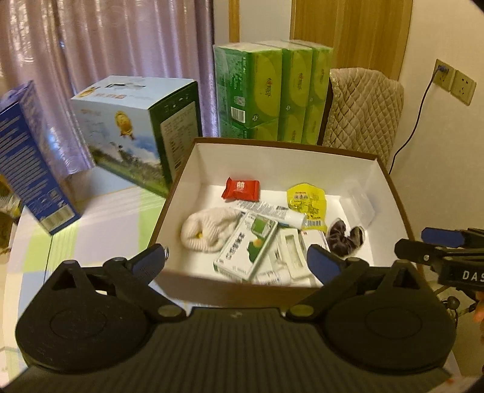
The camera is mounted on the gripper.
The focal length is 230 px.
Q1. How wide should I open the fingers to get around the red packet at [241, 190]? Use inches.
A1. ~1.5 in

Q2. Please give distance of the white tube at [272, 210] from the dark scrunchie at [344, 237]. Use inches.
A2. ~5.3 in

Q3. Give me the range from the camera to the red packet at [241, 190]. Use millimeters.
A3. ~412 mm

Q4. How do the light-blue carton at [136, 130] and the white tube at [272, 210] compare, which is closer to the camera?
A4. the light-blue carton

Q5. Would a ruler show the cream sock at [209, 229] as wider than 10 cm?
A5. no

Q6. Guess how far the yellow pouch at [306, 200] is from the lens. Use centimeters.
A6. ~40.0 cm

